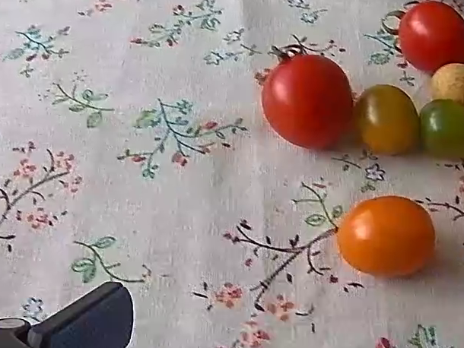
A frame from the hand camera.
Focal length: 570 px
To carry something from the orange tomato at (x=386, y=236) over to the large red tomato at (x=306, y=99), which direction in the camera image does the arm travel, left or right? Left.
Tapping the large red tomato at (x=306, y=99) on its right side as the camera sees it: will that move the large red tomato at (x=306, y=99) away from the orange tomato at (x=386, y=236)? Yes.
